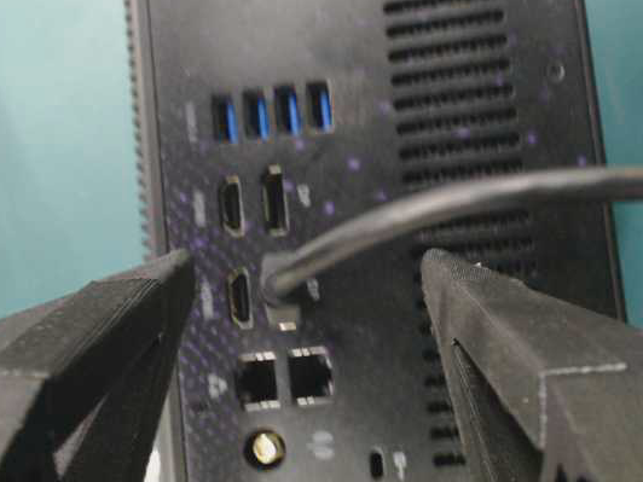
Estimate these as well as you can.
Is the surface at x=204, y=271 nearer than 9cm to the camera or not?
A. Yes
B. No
B
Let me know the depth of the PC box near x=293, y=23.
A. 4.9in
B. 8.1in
B
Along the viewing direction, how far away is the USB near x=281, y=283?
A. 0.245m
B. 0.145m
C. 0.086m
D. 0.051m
B
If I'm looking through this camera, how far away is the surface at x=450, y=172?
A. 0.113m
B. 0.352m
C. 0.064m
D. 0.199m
D
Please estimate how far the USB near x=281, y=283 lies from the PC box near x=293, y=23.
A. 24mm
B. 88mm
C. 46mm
B
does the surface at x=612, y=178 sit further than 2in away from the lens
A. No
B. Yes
B
